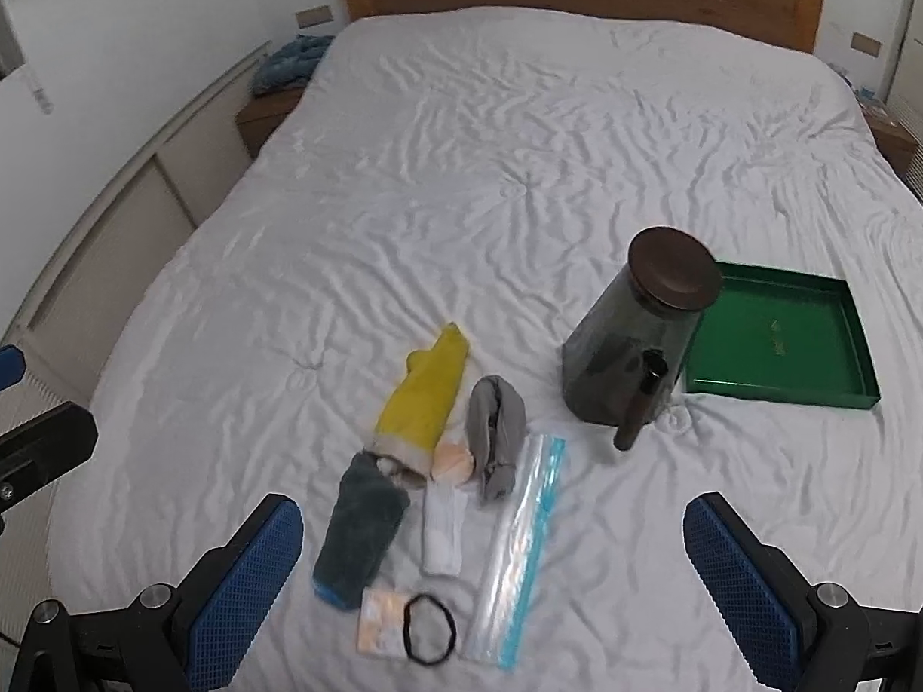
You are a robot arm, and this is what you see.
Query: If I'm looking through this camera, how far away is the green tray? Round it.
Result: 24 inches
Query: Estimate depth: the grey garment seen at <496, 421>. Round it.
Result: 22 inches
Query: Find the real distance, not the image one, between the grey garment seen at <496, 421> and the green tray seen at <781, 336>. Round it.
Result: 18 inches
